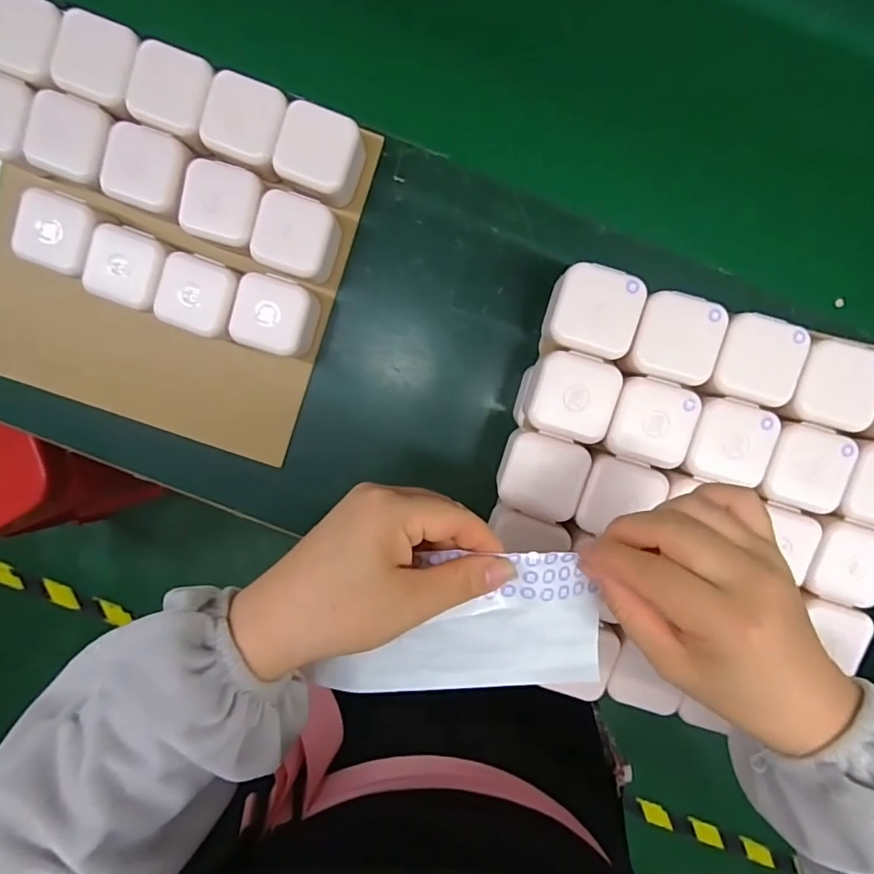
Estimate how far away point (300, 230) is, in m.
0.369
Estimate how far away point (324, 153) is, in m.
0.367
